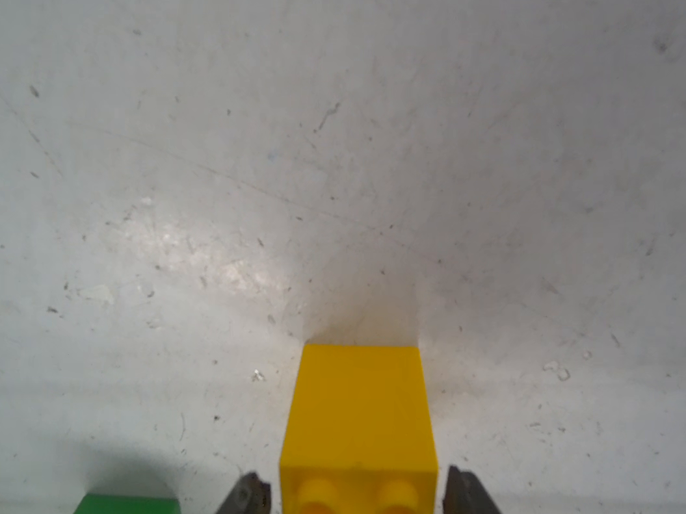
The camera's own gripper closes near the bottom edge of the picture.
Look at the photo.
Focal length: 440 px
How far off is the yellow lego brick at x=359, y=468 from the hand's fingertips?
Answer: Approximately 0.5 inches
